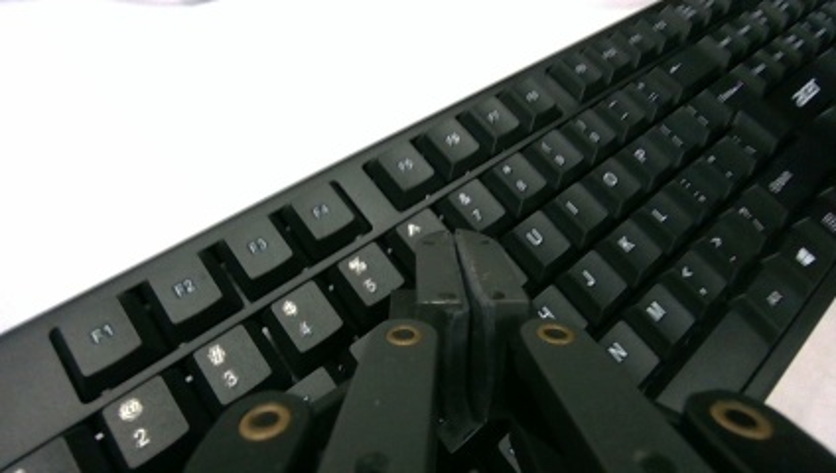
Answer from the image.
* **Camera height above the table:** 12.5 cm
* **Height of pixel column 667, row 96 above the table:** 2.2 cm
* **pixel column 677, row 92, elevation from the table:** 2.2 cm
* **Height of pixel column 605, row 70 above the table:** 2.2 cm
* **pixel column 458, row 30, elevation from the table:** 0.0 cm
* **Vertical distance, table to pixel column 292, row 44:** 0.0 cm
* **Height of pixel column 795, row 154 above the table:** 2.0 cm
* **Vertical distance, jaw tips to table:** 2.4 cm
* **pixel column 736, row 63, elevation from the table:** 1.9 cm
